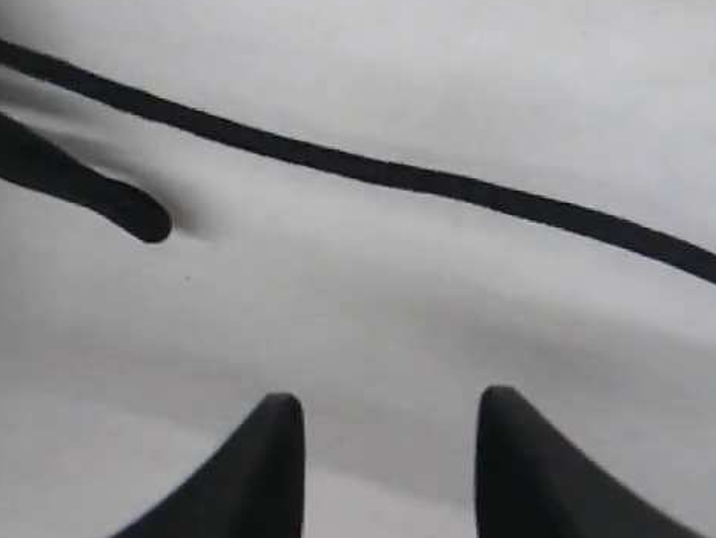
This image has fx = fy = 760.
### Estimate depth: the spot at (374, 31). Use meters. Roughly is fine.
The camera sees the spot at (374, 31) at a depth of 0.20 meters.

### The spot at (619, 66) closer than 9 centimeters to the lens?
no

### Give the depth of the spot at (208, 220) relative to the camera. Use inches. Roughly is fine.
The z-distance from the camera to the spot at (208, 220) is 8 inches.

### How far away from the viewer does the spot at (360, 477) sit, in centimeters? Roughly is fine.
From where the picture was taken, the spot at (360, 477) is about 22 centimeters away.

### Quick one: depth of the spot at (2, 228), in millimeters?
From the lens, the spot at (2, 228) is about 218 millimeters away.

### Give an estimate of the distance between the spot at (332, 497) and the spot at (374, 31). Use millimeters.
The estimated distance from the spot at (374, 31) to the spot at (332, 497) is 133 millimeters.

